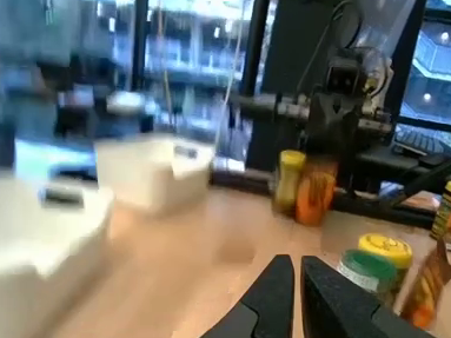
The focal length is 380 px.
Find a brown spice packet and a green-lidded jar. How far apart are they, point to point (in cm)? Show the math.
Brown spice packet: at (435, 273), depth ≈ 31.5 cm
Green-lidded jar: at (367, 269), depth ≈ 29.7 cm
Gap across the image ≈ 6.2 cm
Depth gap = 31.5 - 29.7 = 1.8 cm
Straight-line distance = √(gap across the image² + depth gap²) = √(6.2² + 1.8²) = 6.5 cm
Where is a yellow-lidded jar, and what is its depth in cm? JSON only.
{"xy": [385, 246], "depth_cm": 33.8}
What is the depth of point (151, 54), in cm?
335.7
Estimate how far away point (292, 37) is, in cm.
139.0
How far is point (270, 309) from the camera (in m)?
0.072
